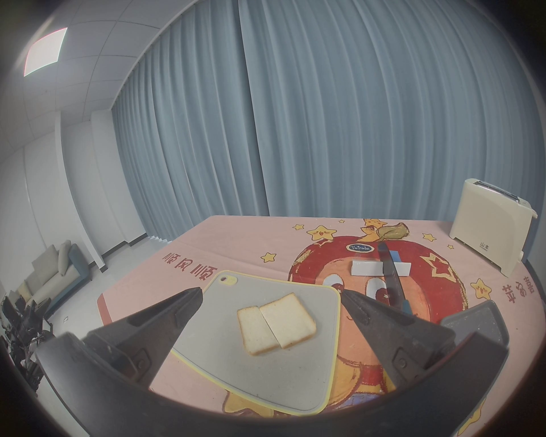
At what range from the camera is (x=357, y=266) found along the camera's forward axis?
240 millimetres

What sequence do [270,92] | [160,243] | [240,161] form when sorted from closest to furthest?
[270,92]
[240,161]
[160,243]

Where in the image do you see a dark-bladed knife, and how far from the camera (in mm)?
[391, 276], 176 mm

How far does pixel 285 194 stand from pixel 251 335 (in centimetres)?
92.3

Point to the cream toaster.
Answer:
(492,224)

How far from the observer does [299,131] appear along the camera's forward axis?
2.655 ft

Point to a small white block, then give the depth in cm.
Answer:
(364, 268), 23.5 cm

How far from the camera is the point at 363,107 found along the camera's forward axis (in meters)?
0.593

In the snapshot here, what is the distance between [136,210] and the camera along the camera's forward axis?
2.238 metres

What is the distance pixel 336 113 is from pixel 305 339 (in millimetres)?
951

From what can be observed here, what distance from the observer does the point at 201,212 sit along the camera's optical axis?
1.452m

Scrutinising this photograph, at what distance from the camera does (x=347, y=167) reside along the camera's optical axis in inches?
30.60

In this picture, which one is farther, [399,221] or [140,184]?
[140,184]

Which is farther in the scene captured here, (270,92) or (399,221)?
(270,92)

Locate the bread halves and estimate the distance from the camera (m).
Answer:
(277, 322), 0.187 m

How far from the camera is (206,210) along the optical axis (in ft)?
4.635

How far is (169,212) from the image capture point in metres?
1.695

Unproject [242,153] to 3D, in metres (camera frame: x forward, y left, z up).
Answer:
(0.982, 0.216, 0.462)

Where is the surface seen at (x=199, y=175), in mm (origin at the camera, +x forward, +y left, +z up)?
(1239, 675, 400)

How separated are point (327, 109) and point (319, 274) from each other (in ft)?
2.795

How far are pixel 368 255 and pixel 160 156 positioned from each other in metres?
1.991
